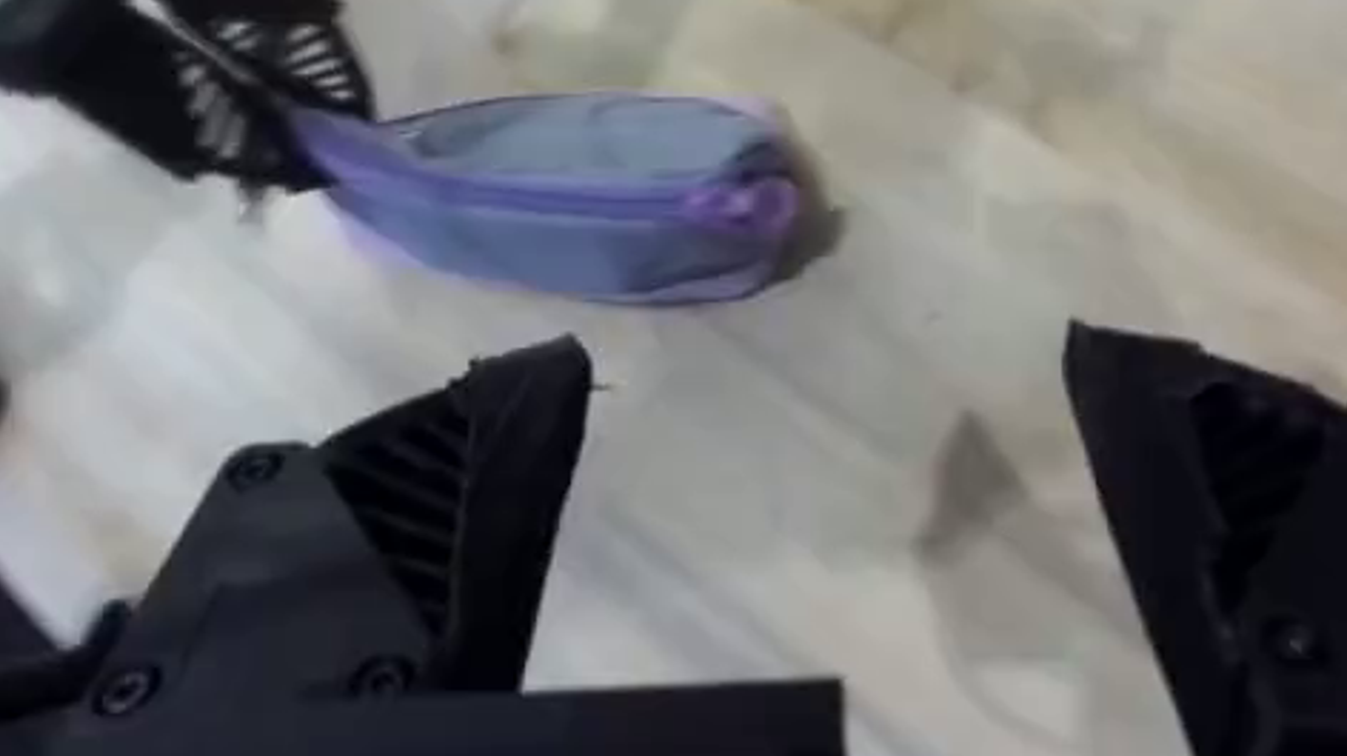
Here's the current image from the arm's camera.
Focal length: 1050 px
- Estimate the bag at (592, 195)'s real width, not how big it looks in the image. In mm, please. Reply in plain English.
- Roughly 74 millimeters.
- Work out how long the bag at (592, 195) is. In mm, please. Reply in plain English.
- 189 millimeters.
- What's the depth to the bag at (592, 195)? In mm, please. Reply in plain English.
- Approximately 366 millimeters.
